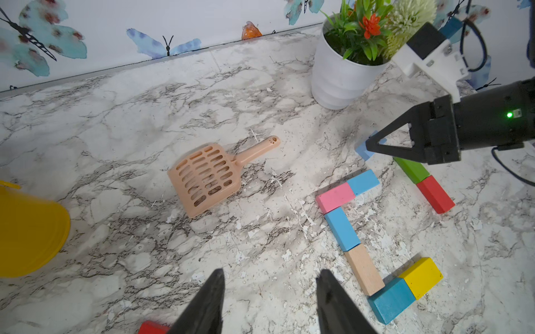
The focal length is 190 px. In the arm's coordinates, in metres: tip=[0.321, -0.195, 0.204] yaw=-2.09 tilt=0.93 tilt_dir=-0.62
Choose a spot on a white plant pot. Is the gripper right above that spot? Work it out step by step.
White plant pot: at (338, 78)
Where the gripper would land: (252, 271)
Gap right in the image ≈ 0.139 m
Gap up in the image ≈ 0.288 m
Image right, in the arm's axes = (cos(yaw), sin(yaw)) = (cos(-2.09), sin(-2.09)) = (-0.496, -0.868)
Image up, in the arm's axes = (-sin(yaw), cos(yaw)) = (0.868, -0.496)
Move = gap right * image right + gap up * image up = 0.139 * (-0.496, -0.868) + 0.288 * (0.868, -0.496) = (0.181, -0.263) m
New position = tip + move = (0.321, -0.195) + (0.181, -0.263) = (0.502, -0.458) m
Length of the move = sqrt(0.181^2 + (-0.263)^2) = 0.319 m
Lined up (within 0.02 m)? 0.319 >= 0.02, so no
